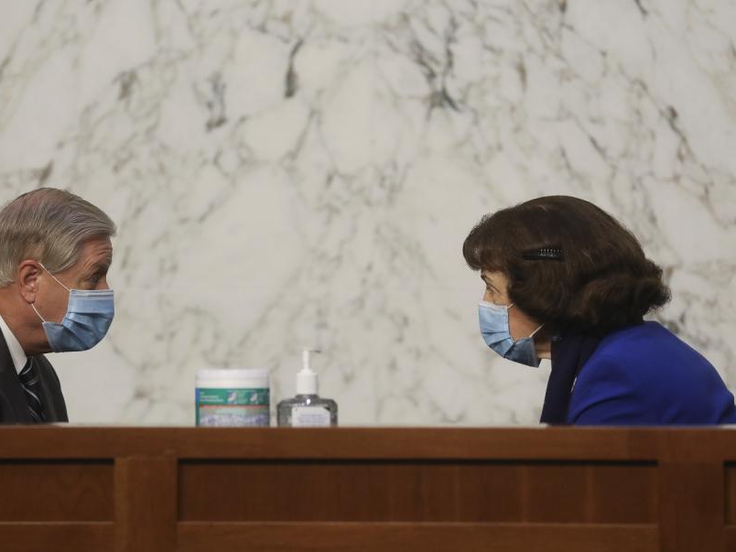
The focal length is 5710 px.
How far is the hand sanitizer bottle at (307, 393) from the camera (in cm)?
767.4
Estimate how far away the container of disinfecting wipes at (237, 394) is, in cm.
761.0
